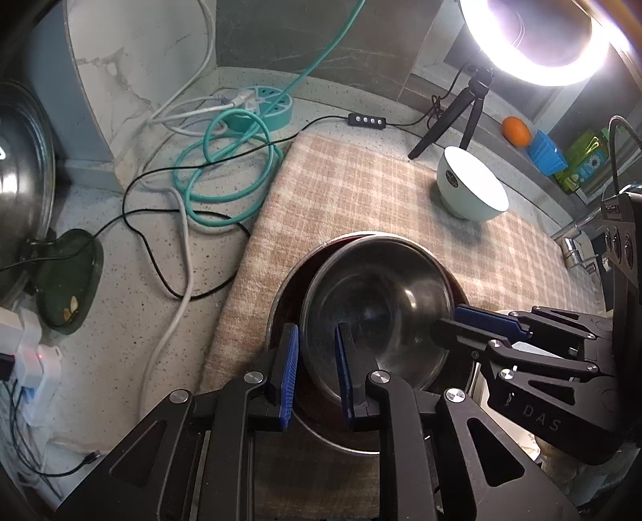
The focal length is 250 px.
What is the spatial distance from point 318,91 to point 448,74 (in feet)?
0.979

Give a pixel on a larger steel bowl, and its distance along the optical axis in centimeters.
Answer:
(277,321), 13.6 centimeters

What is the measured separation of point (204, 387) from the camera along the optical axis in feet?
0.539

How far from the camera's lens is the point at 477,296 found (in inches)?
9.35

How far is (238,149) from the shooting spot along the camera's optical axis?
0.305 metres

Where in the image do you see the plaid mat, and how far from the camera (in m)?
(361,192), 0.268 m

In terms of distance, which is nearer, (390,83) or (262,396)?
(262,396)

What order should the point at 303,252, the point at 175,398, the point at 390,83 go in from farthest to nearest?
the point at 390,83, the point at 303,252, the point at 175,398

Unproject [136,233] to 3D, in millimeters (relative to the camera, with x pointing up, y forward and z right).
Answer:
(39, 230, -209)

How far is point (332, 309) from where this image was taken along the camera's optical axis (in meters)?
0.152

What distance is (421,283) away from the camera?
159 mm

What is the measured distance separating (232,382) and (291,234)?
0.166 m

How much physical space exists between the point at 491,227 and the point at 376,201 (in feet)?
0.649

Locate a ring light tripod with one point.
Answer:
(479, 86)

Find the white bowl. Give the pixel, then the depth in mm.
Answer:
(474, 188), 228 mm

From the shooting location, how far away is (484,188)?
0.789 feet

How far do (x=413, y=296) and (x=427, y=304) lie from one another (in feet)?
0.040

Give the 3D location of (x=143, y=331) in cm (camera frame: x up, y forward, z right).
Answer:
(-6.4, 19.5, -17.1)

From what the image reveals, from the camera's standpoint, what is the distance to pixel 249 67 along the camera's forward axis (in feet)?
1.112

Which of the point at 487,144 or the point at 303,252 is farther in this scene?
the point at 487,144

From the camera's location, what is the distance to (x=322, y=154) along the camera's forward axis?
0.281 meters

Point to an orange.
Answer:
(516,130)

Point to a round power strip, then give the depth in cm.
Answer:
(261, 108), 31.0 cm
